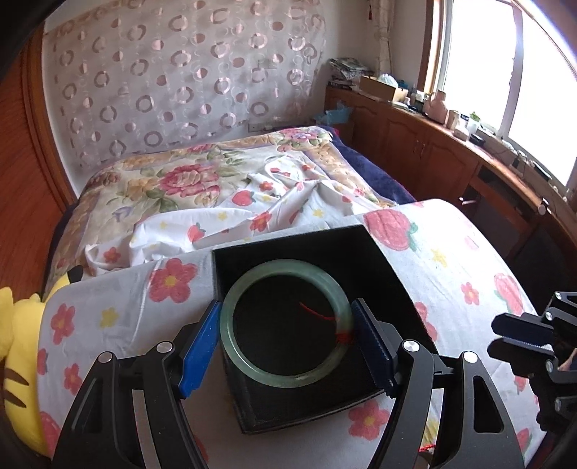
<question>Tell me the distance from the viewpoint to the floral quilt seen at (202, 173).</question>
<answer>86.4 centimetres</answer>
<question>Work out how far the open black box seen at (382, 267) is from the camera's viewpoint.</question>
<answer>16.1 centimetres</answer>
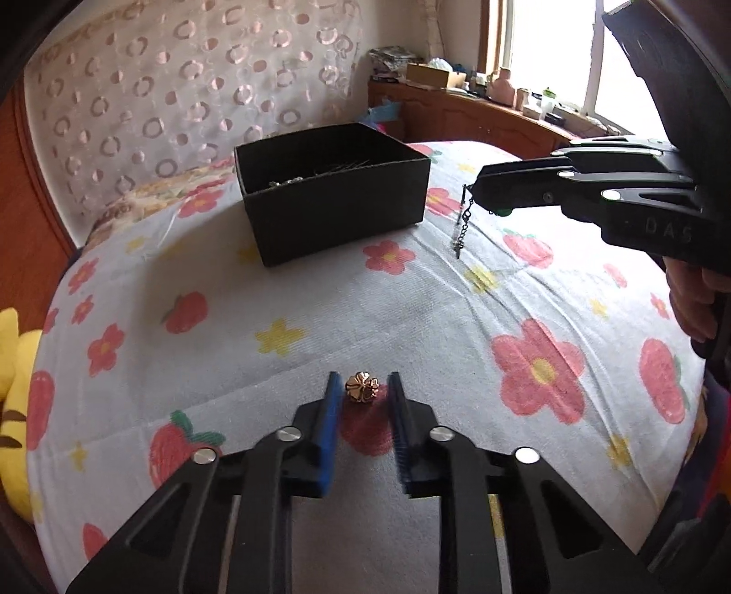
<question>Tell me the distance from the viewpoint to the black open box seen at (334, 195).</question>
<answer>16.4 centimetres</answer>
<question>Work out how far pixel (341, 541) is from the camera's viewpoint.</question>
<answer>8.6 centimetres</answer>
